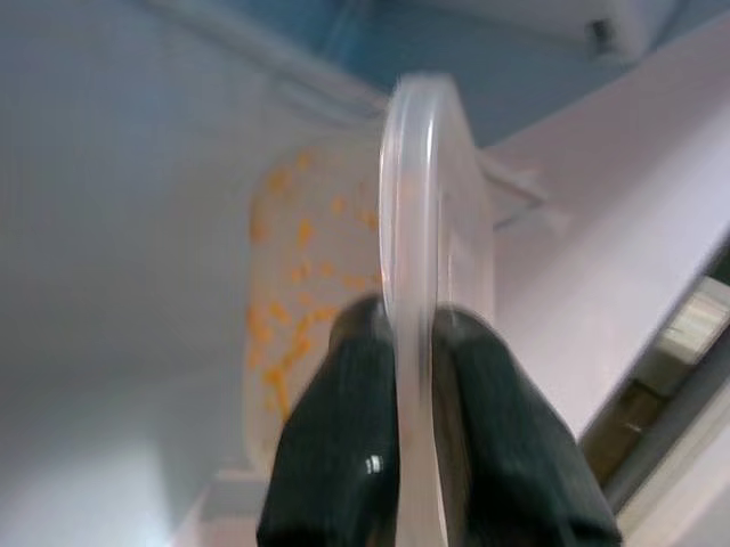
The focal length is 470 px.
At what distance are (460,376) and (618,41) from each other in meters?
0.289

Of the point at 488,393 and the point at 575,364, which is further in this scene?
the point at 575,364

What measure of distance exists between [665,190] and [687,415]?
13.6 cm

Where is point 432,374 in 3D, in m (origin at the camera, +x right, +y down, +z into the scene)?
(0.011, 0.018, 0.082)

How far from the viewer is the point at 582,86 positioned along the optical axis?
0.988ft

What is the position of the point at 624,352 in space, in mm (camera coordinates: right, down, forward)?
(161, 50, 291)

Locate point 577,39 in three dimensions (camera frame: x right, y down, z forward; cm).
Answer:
(12.8, -14.5, 28.3)

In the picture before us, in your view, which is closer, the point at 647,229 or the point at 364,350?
the point at 364,350

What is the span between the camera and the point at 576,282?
0.307 m

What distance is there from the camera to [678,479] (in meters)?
0.280

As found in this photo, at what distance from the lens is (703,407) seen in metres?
0.272

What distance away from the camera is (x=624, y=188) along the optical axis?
288mm

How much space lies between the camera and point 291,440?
6.0 cm

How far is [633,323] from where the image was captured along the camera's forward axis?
0.288 m

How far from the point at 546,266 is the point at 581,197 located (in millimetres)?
50

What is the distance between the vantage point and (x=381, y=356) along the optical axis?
72mm

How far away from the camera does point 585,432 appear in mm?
309

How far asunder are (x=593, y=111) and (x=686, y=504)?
0.821 feet

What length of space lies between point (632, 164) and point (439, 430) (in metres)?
0.274

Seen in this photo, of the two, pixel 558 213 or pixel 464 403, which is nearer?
pixel 464 403

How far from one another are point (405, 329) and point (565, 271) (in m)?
0.254
